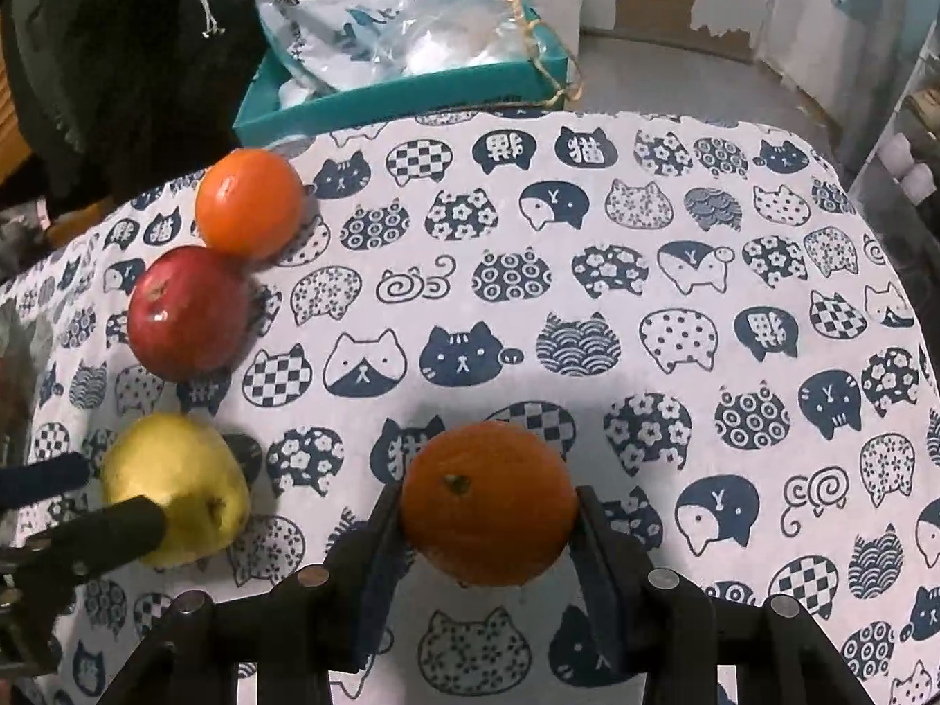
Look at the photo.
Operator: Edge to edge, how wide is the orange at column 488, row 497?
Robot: The true width of the orange at column 488, row 497 is 4.2 cm.
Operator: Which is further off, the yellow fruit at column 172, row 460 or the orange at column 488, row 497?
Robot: Of the yellow fruit at column 172, row 460 and the orange at column 488, row 497, the one farther from the camera is the yellow fruit.
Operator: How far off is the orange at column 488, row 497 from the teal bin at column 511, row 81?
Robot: The estimated distance from the orange at column 488, row 497 to the teal bin at column 511, row 81 is 40.9 cm.
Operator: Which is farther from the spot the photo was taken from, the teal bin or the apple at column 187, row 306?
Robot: Ranking the teal bin and the apple at column 187, row 306 by depth, the farther comes out as the teal bin.
